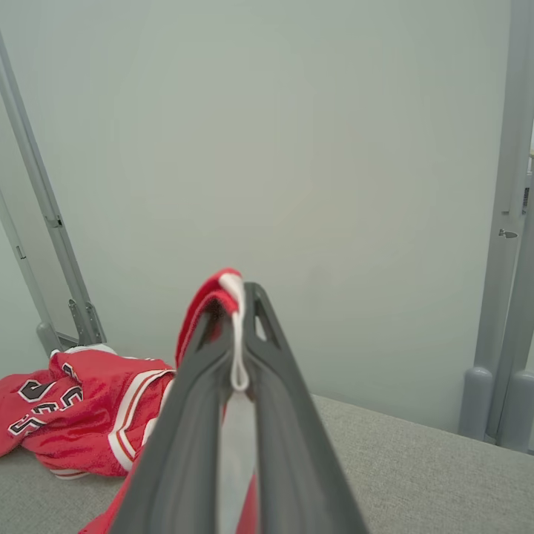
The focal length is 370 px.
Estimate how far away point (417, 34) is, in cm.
44.2
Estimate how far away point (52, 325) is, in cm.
92.8
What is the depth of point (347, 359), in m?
0.650
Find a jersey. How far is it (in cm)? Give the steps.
Pixel: (75, 410)
Edges: (51, 471), (73, 348)
Size in the image = sqrt((73 - 51)^2 + (471 - 348)^2) = 125 px
Physical size: about 13.0 cm
Distance = focal length * physical size / size in the image = 370 * 13.0 / 125 = 38.5 cm
